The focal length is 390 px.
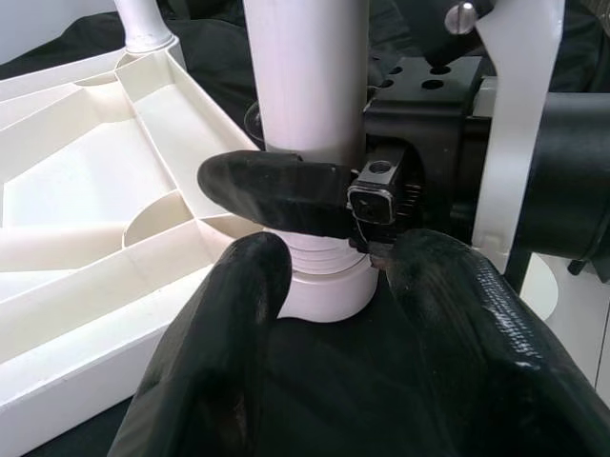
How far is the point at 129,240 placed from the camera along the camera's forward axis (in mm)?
176

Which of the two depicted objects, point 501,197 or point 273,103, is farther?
point 273,103

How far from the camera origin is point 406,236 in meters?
0.094

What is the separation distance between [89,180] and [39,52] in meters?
0.332

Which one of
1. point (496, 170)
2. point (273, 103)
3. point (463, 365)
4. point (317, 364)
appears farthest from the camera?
point (317, 364)

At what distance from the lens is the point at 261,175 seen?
0.117 metres

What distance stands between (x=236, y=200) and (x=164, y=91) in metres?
0.249

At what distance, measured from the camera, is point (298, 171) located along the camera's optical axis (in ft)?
0.364

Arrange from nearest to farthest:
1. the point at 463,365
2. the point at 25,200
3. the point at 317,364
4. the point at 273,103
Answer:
1. the point at 463,365
2. the point at 273,103
3. the point at 317,364
4. the point at 25,200

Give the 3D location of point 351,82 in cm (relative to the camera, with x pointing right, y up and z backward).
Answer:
(1.3, 4.4, -11.8)

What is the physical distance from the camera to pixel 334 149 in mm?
127

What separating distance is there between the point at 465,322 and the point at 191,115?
265 millimetres

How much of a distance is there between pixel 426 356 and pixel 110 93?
1.112ft

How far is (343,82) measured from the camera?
0.381ft

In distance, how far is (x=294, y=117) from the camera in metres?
0.121

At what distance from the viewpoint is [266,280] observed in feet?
0.268

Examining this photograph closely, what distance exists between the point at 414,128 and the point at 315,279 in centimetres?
8.7

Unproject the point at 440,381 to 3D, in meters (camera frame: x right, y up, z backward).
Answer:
(0.024, -0.028, -0.071)

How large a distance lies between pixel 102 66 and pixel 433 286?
0.362 meters

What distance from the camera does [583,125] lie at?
91 millimetres

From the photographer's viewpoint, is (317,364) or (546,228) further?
(317,364)

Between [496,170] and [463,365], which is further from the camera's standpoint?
[496,170]

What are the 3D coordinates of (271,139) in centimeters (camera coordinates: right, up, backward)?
(-1.3, 3.1, -13.4)
